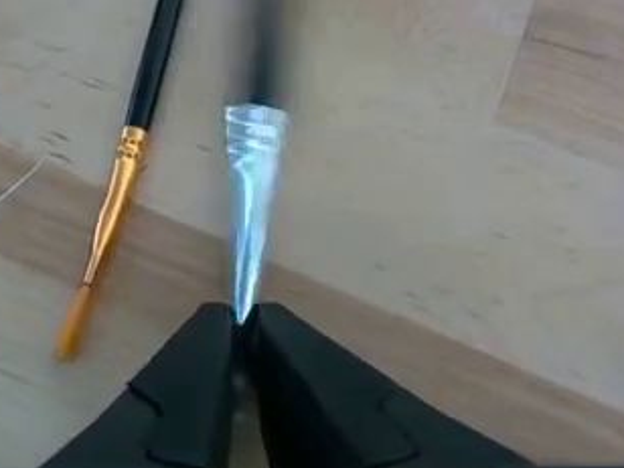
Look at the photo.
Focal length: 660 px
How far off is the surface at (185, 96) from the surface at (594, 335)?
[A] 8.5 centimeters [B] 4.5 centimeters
A
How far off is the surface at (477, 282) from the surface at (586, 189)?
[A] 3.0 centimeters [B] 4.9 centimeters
A
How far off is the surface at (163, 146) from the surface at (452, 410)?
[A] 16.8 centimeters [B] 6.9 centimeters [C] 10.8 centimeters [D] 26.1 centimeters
B
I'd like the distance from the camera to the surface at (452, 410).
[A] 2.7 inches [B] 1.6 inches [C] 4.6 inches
C
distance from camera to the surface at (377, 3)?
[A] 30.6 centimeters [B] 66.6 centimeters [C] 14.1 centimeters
C
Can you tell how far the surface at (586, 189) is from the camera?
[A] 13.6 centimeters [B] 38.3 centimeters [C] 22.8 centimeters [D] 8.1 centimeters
A
